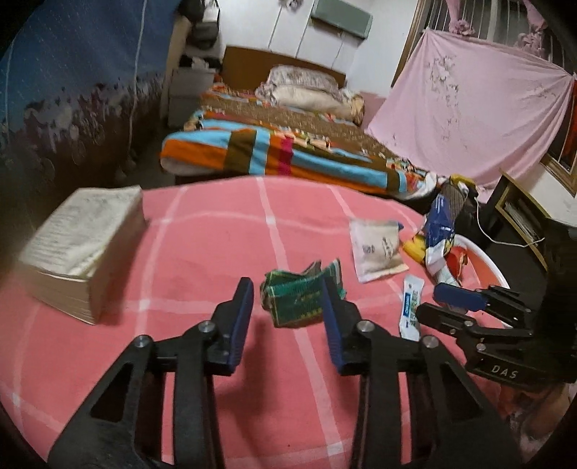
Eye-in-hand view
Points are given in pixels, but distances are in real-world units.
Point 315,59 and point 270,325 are 281cm apart.
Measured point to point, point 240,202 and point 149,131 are 149cm apart.
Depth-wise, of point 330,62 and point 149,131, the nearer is point 149,131.
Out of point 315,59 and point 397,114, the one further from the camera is point 315,59.
